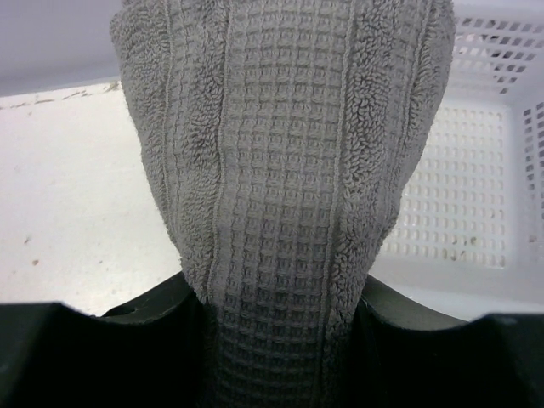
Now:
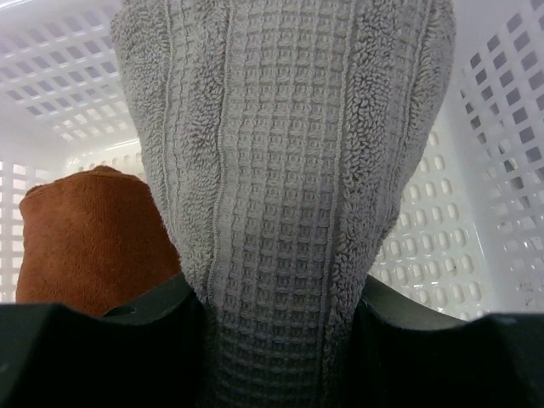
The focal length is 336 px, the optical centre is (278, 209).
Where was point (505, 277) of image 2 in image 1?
[516, 227]
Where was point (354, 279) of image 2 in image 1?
on the gripper
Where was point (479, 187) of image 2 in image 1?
[514, 178]
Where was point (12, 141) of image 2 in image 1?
hidden
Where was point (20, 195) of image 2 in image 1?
hidden
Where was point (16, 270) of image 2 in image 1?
hidden
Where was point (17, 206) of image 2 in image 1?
hidden
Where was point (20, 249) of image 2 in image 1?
hidden
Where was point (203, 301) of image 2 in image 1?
on the gripper
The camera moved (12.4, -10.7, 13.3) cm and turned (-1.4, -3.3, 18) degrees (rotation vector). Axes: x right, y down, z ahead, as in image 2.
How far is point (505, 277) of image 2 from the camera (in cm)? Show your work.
Same point in image 1: (516, 227)
Lens distortion: small
Without the rotation = (516, 227) rotated by (1.4, 3.3, -18) degrees = (539, 139)
Shift in y = 139 − 277 = -138 px
Pixels from centre = 139 − 209 = -70 px
Depth = (focal length × move down − pixels from centre × move ahead) ÷ shift = (336 × (-10.7) − (-70) × 13.3) ÷ (-138) = (-3595.2 − (-931)) ÷ (-138) = -2664.2 ÷ (-138) = 19.3 cm
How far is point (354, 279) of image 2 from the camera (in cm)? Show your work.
Same point in image 1: it moves with the camera, so can't triangulate
Depth by eye ≈ 8.2 cm
